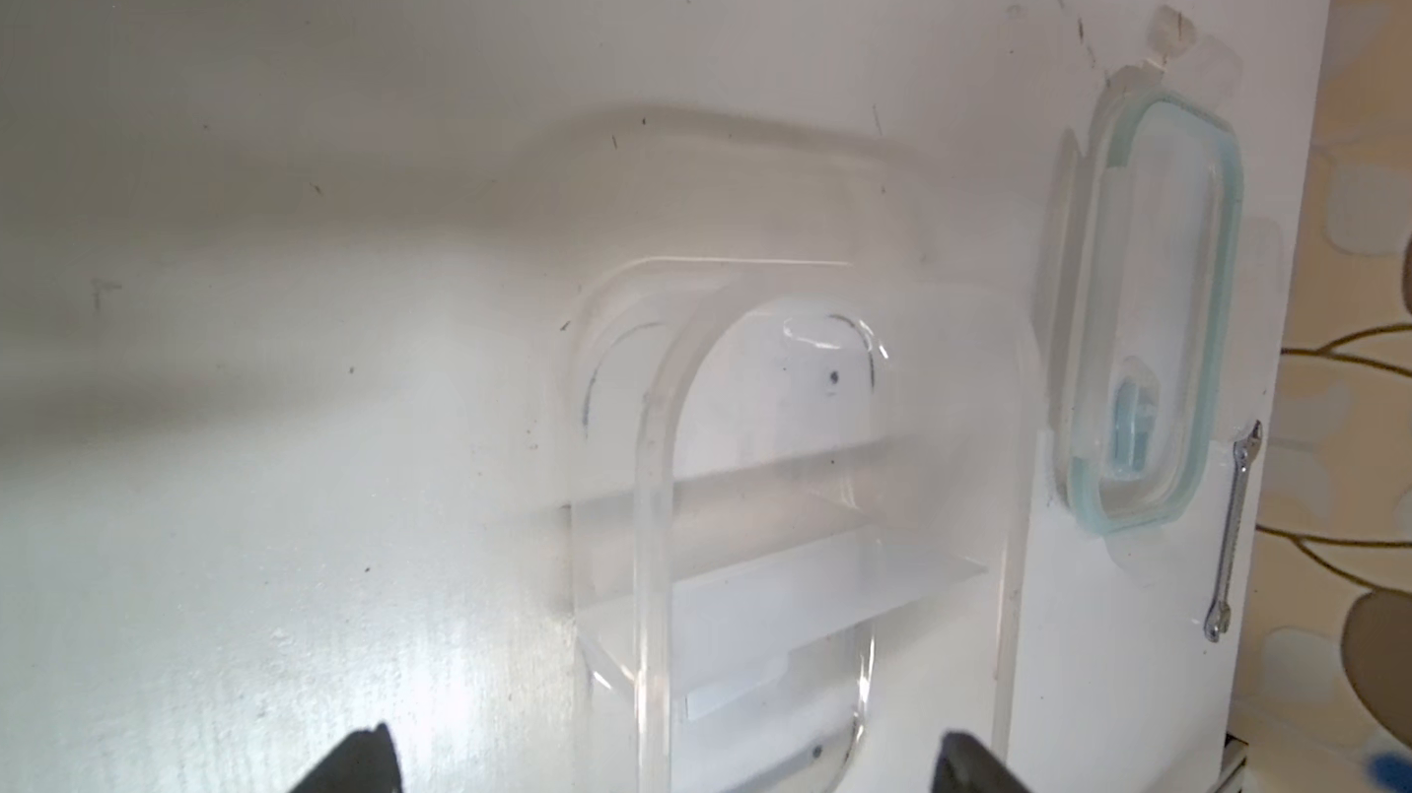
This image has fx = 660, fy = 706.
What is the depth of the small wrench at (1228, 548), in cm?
44.4
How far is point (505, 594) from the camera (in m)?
0.172
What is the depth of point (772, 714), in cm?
23.4
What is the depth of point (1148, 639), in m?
0.417
